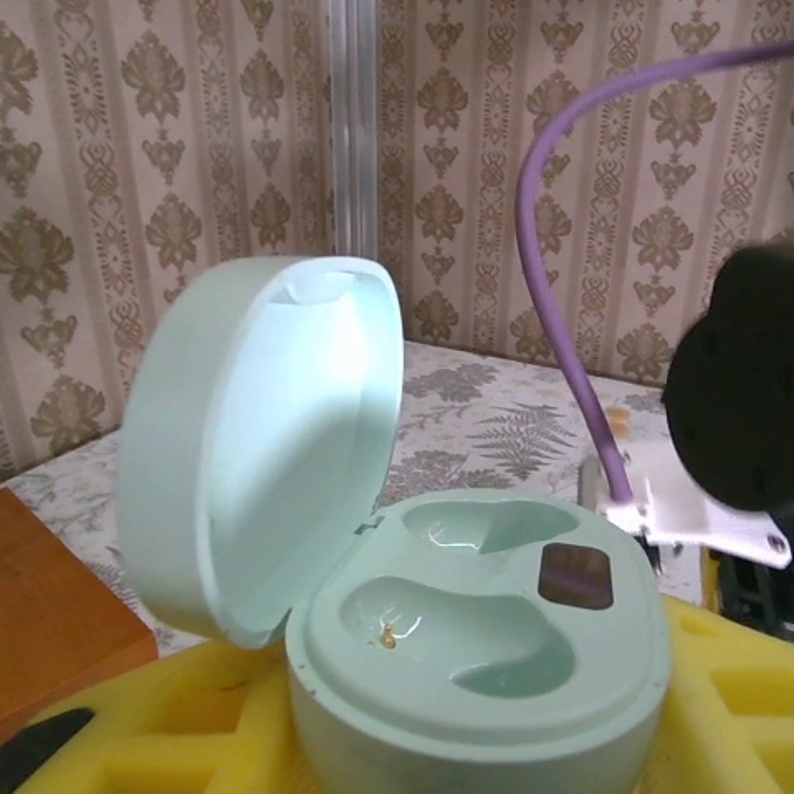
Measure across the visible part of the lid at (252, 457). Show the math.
Physical span ≈ 3.7 cm
Edges: (208, 635), (302, 258)
Span in the image = √((302 − 208)² + (635 − 258)²) = 389 px
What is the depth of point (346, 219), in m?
0.85
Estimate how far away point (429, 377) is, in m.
0.73
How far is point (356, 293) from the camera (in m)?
0.09
